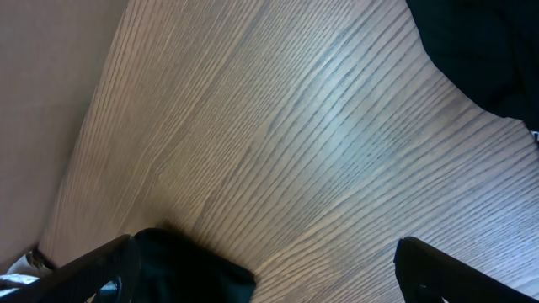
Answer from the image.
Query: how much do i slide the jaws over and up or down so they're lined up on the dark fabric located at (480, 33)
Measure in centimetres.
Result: Roughly 17.0 cm right and 6.7 cm up.
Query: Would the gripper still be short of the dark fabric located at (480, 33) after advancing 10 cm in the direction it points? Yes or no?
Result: yes
